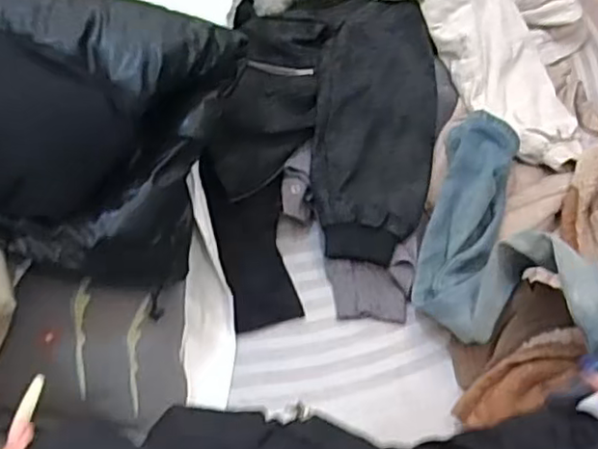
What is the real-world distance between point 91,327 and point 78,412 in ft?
0.321

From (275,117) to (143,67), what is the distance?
28.8 centimetres

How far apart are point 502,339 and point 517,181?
310 mm

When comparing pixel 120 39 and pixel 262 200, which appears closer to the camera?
pixel 120 39

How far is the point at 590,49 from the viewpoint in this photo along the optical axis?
1.273m

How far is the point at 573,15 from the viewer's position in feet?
4.160

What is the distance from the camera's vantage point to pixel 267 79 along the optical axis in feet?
3.326

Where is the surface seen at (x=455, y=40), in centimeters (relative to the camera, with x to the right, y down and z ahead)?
(26.5, -31.1, 111.5)

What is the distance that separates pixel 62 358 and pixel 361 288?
39.6cm

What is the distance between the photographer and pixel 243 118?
37.35 inches

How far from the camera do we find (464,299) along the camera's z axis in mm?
834

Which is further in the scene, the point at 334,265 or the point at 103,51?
the point at 334,265

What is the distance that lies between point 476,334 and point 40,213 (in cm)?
52.7

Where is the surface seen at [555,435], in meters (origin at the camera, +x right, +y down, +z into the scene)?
(0.171, 0.141, 0.438)

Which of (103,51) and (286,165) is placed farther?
(286,165)

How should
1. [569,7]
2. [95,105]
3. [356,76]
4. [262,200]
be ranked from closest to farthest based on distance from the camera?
1. [95,105]
2. [262,200]
3. [356,76]
4. [569,7]

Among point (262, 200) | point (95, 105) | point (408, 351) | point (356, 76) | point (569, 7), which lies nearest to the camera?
point (95, 105)

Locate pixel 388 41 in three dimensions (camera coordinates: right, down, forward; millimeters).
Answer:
(152, -311, 1124)

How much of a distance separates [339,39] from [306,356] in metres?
0.528

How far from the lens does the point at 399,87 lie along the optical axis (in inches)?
41.08

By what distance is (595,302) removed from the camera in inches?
27.92

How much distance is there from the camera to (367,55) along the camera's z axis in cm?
110.5

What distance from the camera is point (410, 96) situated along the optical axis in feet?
3.387
